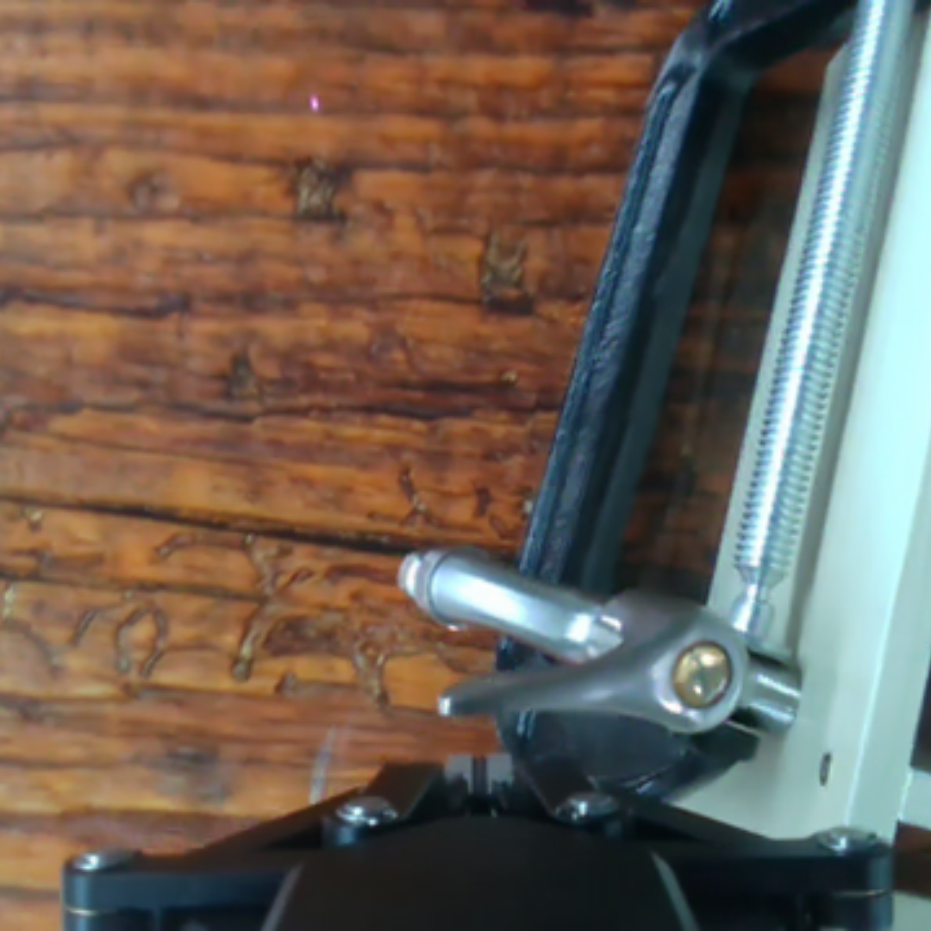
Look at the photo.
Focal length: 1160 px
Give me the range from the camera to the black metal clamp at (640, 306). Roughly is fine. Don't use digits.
forty-one centimetres
